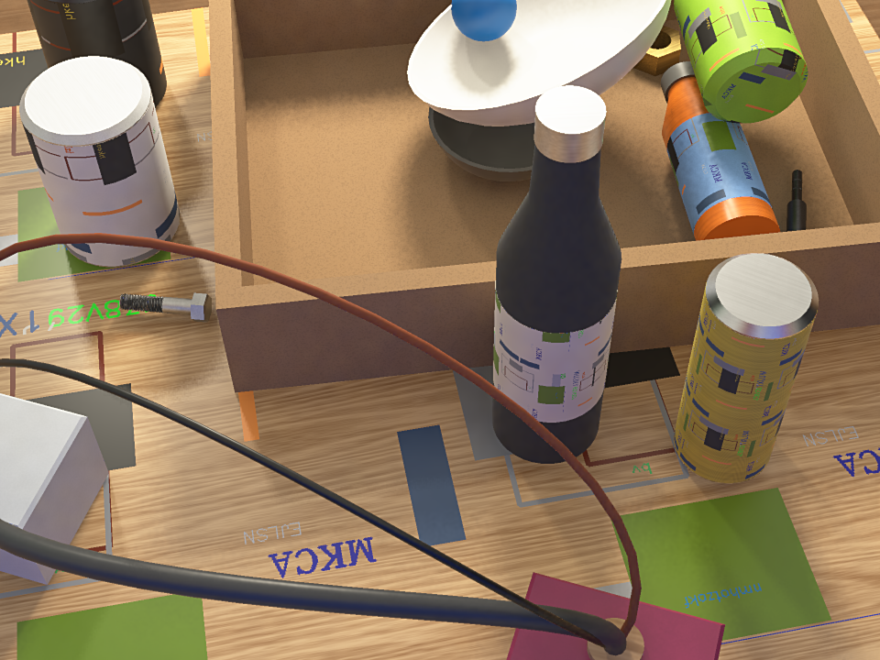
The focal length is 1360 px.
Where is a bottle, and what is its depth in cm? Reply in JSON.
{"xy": [556, 285], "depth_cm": 62.8}
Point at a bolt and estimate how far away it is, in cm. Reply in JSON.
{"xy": [170, 305], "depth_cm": 79.9}
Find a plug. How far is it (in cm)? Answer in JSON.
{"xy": [797, 205], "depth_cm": 83.8}
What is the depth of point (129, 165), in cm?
77.4
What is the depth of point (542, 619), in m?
0.581
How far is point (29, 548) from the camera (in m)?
0.559
